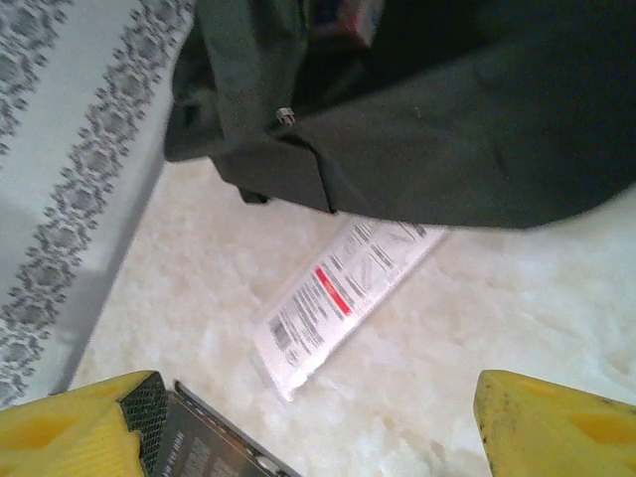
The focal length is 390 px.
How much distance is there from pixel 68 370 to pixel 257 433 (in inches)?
17.07

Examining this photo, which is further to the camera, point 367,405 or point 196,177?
point 196,177

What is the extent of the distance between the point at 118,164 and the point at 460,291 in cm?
52.5

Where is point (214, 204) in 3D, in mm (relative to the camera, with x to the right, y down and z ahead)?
(-126, -46, 472)

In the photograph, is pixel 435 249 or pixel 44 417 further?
pixel 435 249

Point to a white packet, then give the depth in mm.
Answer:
(338, 298), 326 mm

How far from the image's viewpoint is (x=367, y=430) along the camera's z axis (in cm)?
28.1

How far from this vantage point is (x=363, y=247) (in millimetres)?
325

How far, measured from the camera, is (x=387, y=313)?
0.974ft

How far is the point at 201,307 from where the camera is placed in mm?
435

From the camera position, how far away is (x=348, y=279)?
1.066 feet

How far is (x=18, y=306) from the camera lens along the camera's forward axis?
1.769ft

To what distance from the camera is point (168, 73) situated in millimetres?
590

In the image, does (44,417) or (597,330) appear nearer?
(44,417)

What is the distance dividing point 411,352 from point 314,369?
8.7cm

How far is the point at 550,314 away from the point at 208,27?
0.246 m

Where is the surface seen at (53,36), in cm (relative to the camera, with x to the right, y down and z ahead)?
(-33.1, -25.8, 48.3)

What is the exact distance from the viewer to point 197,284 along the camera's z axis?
45.0 centimetres
